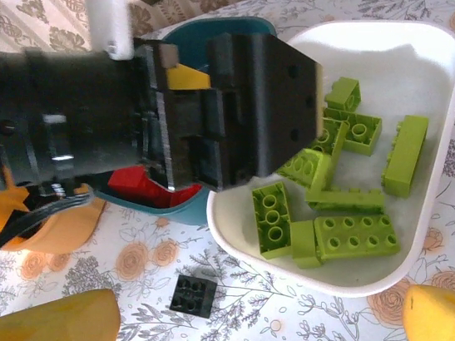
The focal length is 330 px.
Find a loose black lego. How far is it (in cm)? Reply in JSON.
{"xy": [193, 295], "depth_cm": 28.5}
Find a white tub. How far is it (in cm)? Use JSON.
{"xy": [433, 56], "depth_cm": 28.6}
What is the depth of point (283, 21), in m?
0.44
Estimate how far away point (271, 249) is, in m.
0.28
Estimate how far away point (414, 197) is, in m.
0.27
